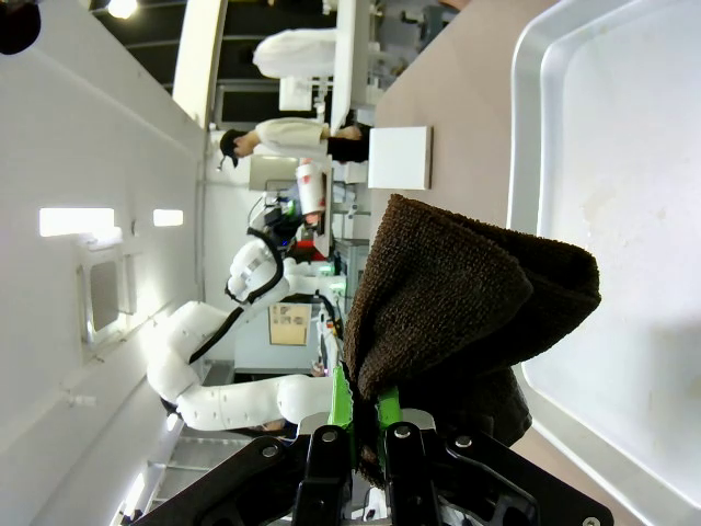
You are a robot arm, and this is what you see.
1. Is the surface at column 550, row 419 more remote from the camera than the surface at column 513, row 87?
No
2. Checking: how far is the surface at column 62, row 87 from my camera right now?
Around 1.93 metres
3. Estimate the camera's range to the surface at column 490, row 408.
Around 0.13 metres
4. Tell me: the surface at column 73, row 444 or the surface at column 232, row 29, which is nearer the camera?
The surface at column 73, row 444
